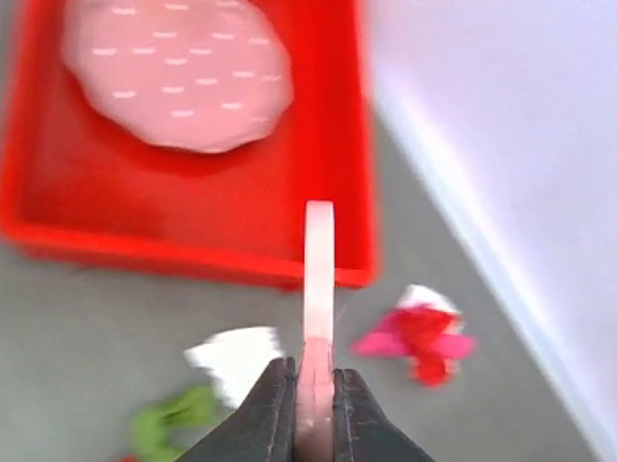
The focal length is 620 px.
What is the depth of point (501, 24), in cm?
57.5
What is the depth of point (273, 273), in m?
0.476
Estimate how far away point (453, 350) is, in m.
0.586
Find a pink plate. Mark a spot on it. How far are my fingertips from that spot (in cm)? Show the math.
Where the fingertips would meet: pixel (314, 373), depth ≈ 14.9 cm
Pink plate: pixel (182, 62), depth ≈ 57.0 cm
Forward = object depth - fingertip depth = 57.0 - 14.9 = 42.1 cm
Right of the fingertips ≈ -13.0 cm
Down from the fingertips ≈ -23.7 cm
Distance = √(forward² + right² + down²) = √(42.1² + (-13.0)² + (-23.7)²) = 50.0 cm
